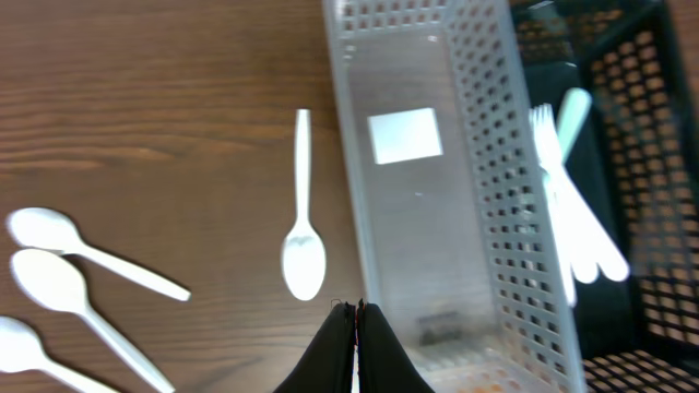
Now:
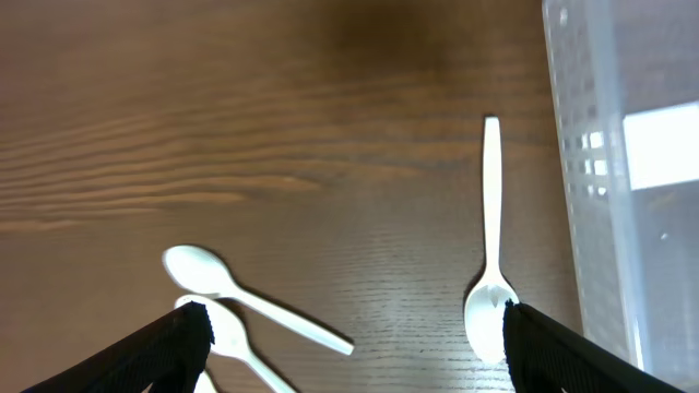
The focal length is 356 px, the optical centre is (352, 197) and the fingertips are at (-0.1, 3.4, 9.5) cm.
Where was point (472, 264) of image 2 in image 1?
[289, 219]
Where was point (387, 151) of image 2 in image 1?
[228, 130]
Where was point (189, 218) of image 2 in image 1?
[45, 183]
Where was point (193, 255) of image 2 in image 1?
[43, 216]
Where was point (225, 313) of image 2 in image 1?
[67, 268]
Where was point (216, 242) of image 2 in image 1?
[69, 205]
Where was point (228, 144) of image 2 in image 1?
[92, 120]
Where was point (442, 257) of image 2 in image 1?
[268, 214]
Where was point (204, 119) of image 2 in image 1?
[72, 98]
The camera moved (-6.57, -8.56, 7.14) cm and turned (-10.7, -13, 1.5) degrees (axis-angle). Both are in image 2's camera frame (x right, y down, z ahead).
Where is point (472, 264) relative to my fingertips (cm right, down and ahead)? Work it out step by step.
Match in image 1: (289, 219)
Lens distortion: small
With the camera's turn undone = (289, 219) rotated by (10.7, 13, -1.5) degrees = (370, 153)
Parallax in y = 153 − 264 = -111 px
Pixels from centre = 153 − 197 = -44 px
Depth = (focal length × move down − pixels from centre × move ahead) / parallax = (356 × (-8.56) − (-44) × 7.14) / (-111) = (-3047.36 − (-314.16)) / (-111) = -2733.2 / (-111) = 24.6 cm
Right of the camera = (x − centre x) × depth / focal length = (472 − 352) × 24.6 / 356 = 8.3 cm
Down from the camera = (y − centre y) × depth / focal length = (264 − 197) × 24.6 / 356 = 4.6 cm
From the fingertips = (right, down, depth) − fingertips = (8.3, 4.6, 24.6) − (-0.1, 3.4, 9.5) = (8.4, 1.2, 15.1) cm
Would the fingertips close on that exact spot? no
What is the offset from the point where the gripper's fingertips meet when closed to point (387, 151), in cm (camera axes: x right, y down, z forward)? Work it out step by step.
Match in image 1: (228, 130)
Lens distortion: small
With the camera's turn undone = (228, 130) rotated by (10.7, 13, -1.5) degrees = (307, 65)
Parallax in y = 65 − 151 = -86 px
Pixels from centre = 65 − 197 = -132 px
Depth = (focal length × move down − pixels from centre × move ahead) / parallax = (356 × (-8.56) − (-132) × 7.14) / (-86) = (-3047.36 − (-942.48)) / (-86) = -2104.88 / (-86) = 24.5 cm
Right of the camera = (x − centre x) × depth / focal length = (387 − 352) × 24.5 / 356 = 2.4 cm
Down from the camera = (y − centre y) × depth / focal length = (151 − 197) × 24.5 / 356 = -3.2 cm
From the fingertips = (right, down, depth) − fingertips = (2.4, -3.2, 24.5) − (-0.1, 3.4, 9.5) = (2.5, -6.6, 15.0) cm
Would the fingertips close on that exact spot? no
